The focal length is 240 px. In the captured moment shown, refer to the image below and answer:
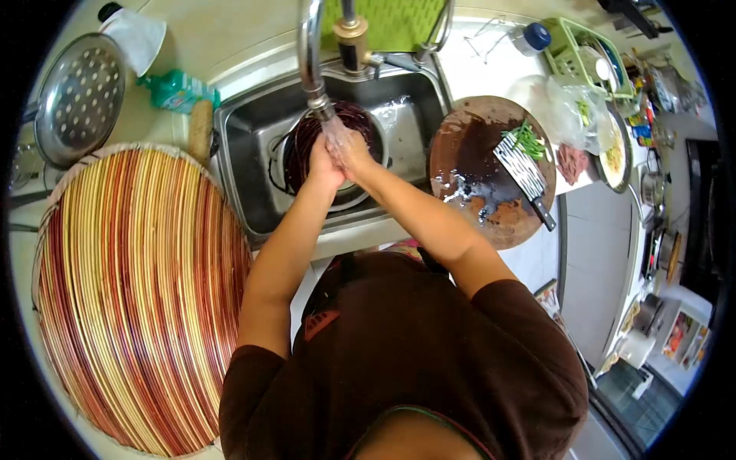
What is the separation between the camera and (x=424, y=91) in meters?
0.65

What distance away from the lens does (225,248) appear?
462 millimetres

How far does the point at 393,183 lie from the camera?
38.0cm

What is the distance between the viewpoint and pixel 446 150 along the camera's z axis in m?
0.49

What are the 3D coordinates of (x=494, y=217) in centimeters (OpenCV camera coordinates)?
(30.5, -0.1, 51.6)

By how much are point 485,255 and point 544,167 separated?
16.15 inches

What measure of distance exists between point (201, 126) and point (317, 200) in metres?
0.36

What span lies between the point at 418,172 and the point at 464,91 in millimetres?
292

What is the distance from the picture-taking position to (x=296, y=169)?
2.107ft

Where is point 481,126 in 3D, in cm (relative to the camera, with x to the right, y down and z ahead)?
(26.5, -21.4, 48.0)

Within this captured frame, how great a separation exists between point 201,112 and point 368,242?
1.714 feet

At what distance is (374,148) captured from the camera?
2.163ft

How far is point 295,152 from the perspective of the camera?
638mm

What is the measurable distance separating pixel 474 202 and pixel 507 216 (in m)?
0.11

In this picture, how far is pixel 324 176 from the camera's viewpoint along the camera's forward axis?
0.41m

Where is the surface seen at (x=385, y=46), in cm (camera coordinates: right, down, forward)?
(4.0, -40.7, 45.2)

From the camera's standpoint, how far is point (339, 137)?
416 mm
